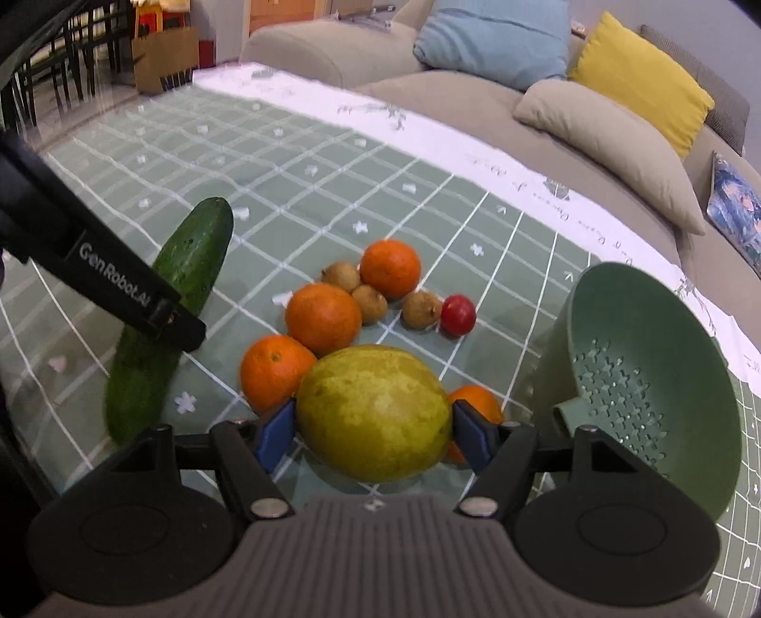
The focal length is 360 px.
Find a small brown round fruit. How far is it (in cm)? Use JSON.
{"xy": [374, 305], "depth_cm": 23.4}
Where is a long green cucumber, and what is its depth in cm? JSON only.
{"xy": [189, 260], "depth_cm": 15.8}
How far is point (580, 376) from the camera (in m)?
0.251
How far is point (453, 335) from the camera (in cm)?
25.2
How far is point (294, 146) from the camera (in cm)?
37.4
